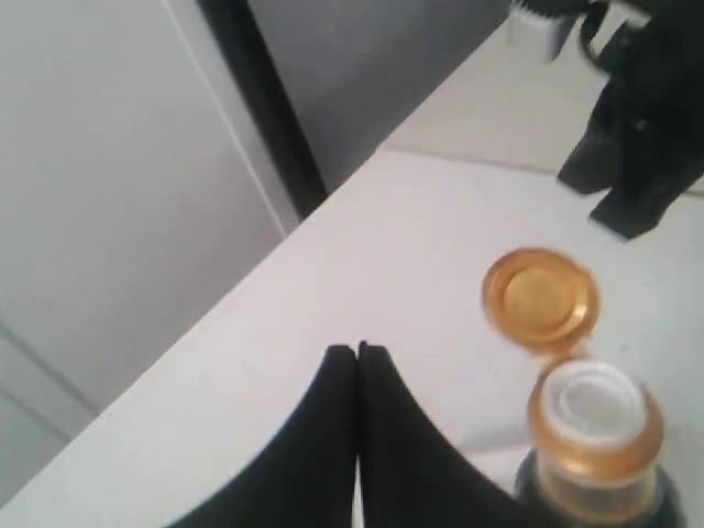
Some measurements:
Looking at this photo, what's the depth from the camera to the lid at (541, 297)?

7.8 inches

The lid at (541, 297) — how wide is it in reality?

1.6 inches

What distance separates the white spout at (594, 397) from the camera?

7.6 inches

